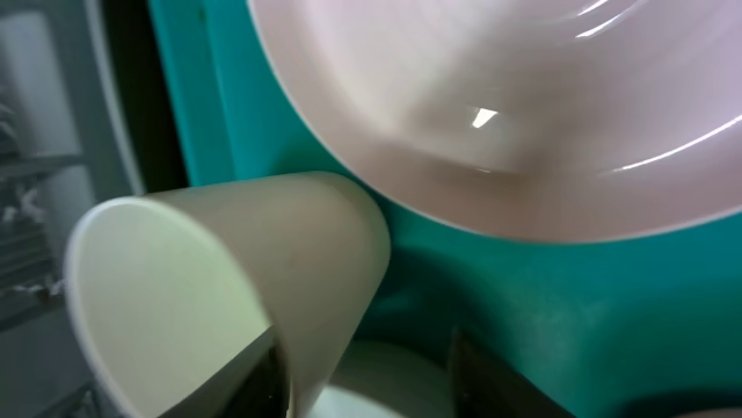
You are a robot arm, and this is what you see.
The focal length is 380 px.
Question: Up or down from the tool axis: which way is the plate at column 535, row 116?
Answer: Up.

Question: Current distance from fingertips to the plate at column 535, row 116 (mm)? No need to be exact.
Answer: 85 mm.

